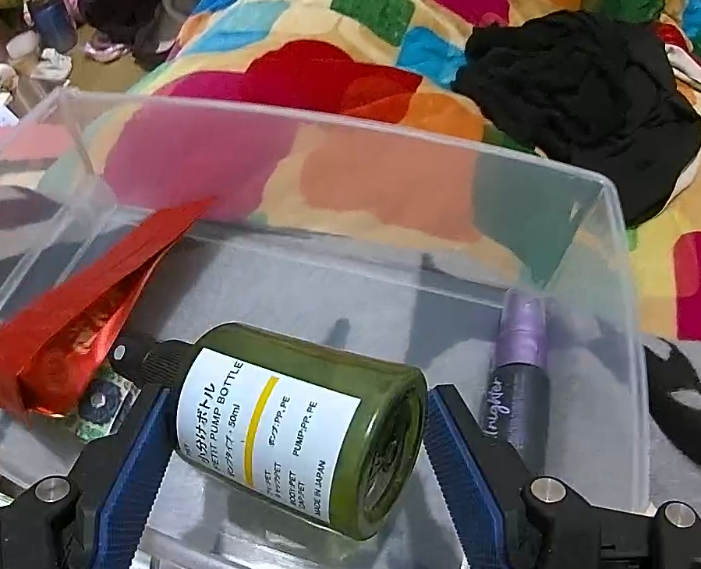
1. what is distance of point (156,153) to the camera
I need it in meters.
0.211 m, roughly.
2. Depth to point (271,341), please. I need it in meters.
Around 0.110 m.
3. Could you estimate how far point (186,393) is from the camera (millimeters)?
Approximately 104 mm.
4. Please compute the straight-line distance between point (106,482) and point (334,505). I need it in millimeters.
approx 44 mm
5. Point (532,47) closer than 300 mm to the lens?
no
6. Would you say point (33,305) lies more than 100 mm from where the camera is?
yes
